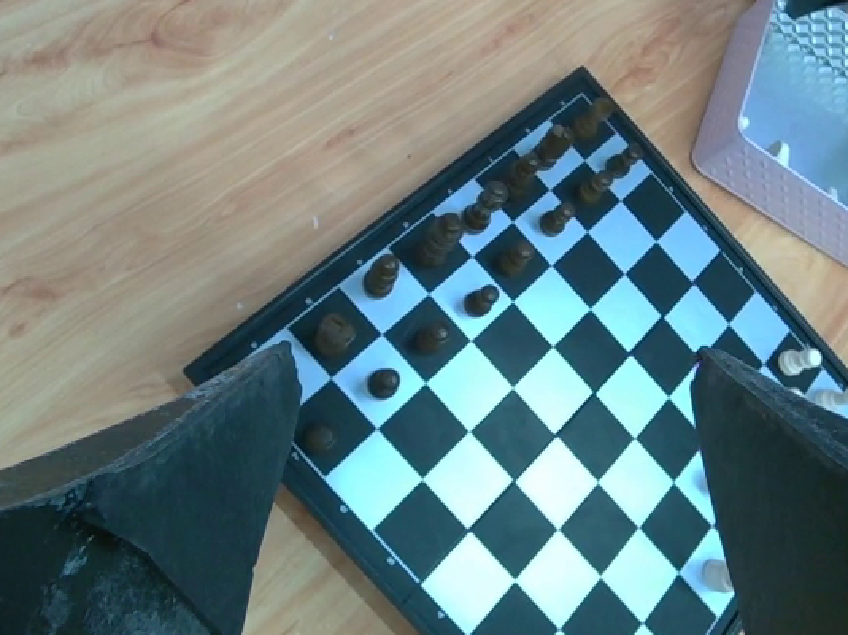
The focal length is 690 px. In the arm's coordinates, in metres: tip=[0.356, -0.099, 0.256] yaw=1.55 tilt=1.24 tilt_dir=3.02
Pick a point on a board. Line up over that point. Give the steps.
Board: at (505, 488)
Going straight down, the gripper lands at: (366, 449)
Error right in the image: about 0.076 m
Error up in the image: about -0.018 m
Image right, in the arm's axes = (cos(yaw), sin(yaw)) = (cos(1.55), sin(1.55)) = (0.021, 1.000)
Image up, in the arm's axes = (-sin(yaw), cos(yaw)) = (-1.000, 0.021)
Move = error right * image right + error up * image up = 0.076 * (0.021, 1.000) + (-0.018) * (-1.000, 0.021) = (0.020, 0.076) m
Goal = tip + move = (0.356, -0.099) + (0.020, 0.076) = (0.376, -0.023) m
Distance to move = sqrt(0.020^2 + 0.076^2) = 0.079 m
Lined up before the move (within 0.02 m)? 0.079 >= 0.02, so no
